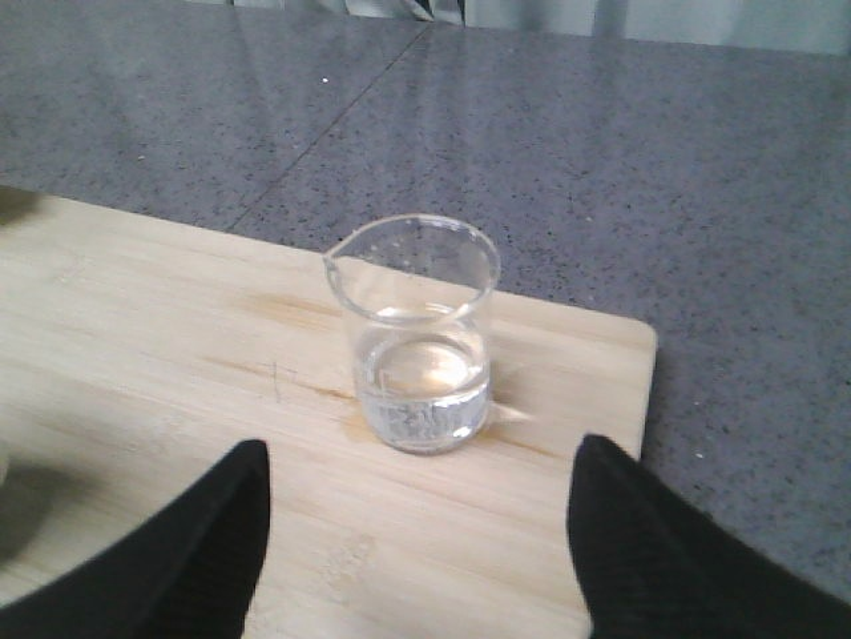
The distance separating the pouring lip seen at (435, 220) from the fingertips is 99 mm.
